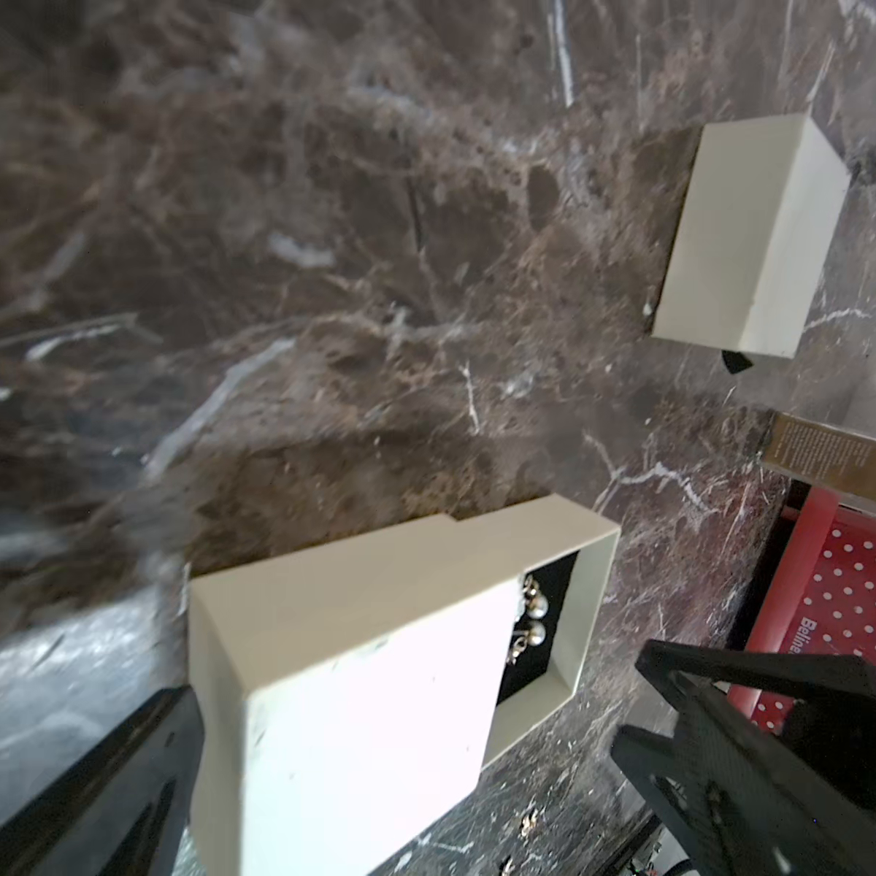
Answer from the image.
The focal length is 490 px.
Were both items moved onto the same ray from the camera without changing their distances, which would be the occluder, the brown bottle at (854, 466) or the cream sleeve at (347, 720)? the cream sleeve
Picture this frame reflected across its vertical center line. On which side of the brown bottle at (854, 466), left or right, does the cream sleeve at (347, 720) land? right
After a horizontal flip of the image, would the cream sleeve at (347, 720) sit on the left side of the brown bottle at (854, 466)? no
